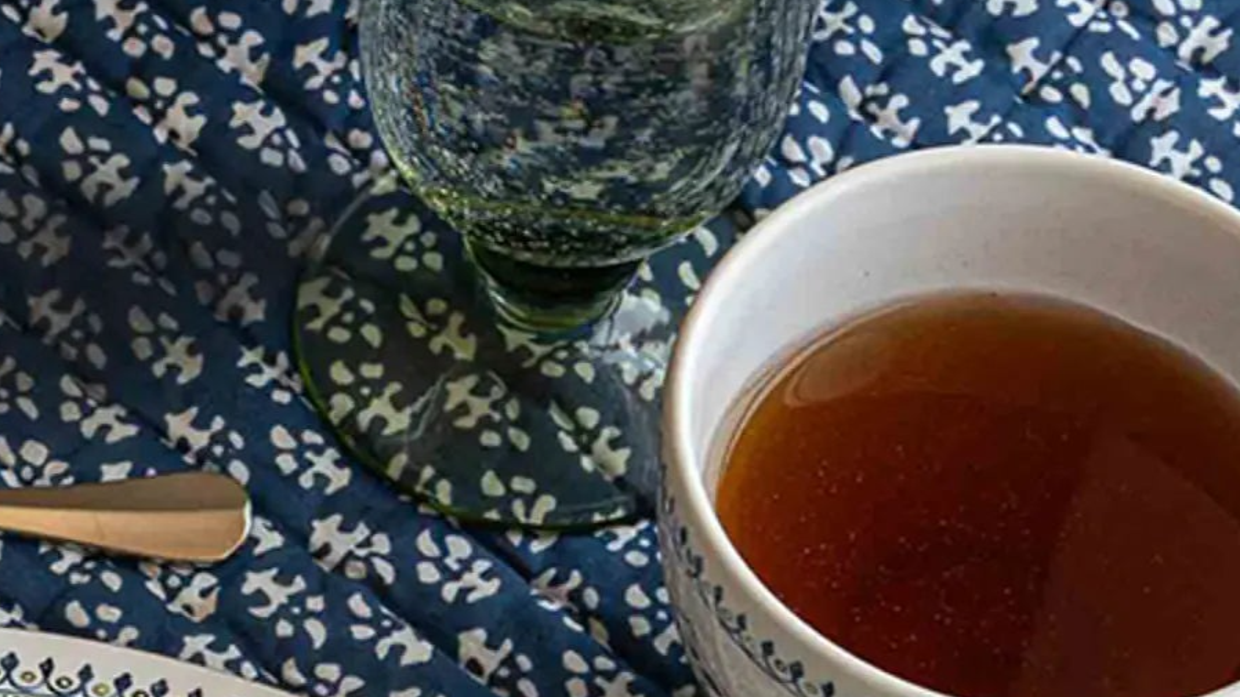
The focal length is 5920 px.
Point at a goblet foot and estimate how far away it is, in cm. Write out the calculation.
Position in the image: (482, 374)
Opposite edges: (296, 290), (655, 453)
Span in the image = √((655 - 296)² + (453 - 290)²) = 394 px
True span ≈ 5.9 cm
Depth = focal length × true span / span in the image = 5920 × 5.9 / 394 = 88.6 cm
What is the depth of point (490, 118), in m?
0.832
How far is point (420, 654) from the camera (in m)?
0.862
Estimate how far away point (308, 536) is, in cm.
87.4
